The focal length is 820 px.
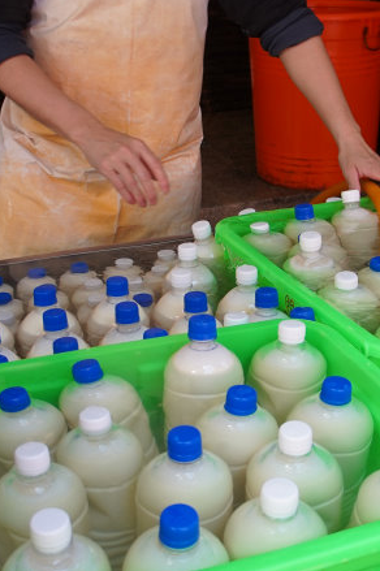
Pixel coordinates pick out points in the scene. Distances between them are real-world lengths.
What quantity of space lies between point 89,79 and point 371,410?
4.32 ft

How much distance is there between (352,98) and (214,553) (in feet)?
11.1

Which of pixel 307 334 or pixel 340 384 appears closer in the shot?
pixel 340 384

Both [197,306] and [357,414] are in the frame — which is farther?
[197,306]

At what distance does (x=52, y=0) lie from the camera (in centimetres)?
201

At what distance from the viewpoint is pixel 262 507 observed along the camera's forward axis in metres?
0.91

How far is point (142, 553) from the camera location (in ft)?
2.89

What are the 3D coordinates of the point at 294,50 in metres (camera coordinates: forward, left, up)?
(2.10, -0.27, 0.62)

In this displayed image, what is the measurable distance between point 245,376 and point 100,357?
24cm

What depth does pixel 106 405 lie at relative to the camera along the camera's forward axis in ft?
3.85

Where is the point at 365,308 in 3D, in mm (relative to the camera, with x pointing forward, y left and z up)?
(1510, -322, -43)

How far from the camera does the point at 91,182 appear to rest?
7.12 ft

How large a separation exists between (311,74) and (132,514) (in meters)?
1.35

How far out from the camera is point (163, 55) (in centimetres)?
215

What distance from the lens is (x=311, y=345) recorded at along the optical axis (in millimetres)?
1301

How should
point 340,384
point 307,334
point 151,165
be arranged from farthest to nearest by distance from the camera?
point 151,165
point 307,334
point 340,384

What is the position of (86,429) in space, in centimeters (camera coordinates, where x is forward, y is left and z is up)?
(105, 13, -18)

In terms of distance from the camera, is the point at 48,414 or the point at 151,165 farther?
the point at 151,165

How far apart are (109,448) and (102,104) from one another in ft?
4.29

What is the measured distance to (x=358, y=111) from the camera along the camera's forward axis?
3998mm

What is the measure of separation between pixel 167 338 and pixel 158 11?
1140 mm

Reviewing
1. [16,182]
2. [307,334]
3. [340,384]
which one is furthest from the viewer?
[16,182]

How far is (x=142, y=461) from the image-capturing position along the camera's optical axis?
1.11m
